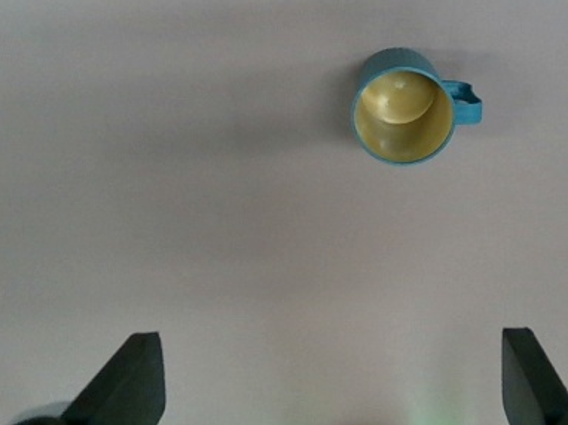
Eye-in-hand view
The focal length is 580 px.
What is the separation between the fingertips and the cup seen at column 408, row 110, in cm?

38.4 centimetres

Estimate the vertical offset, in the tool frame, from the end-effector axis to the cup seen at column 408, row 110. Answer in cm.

up by 3.6 centimetres

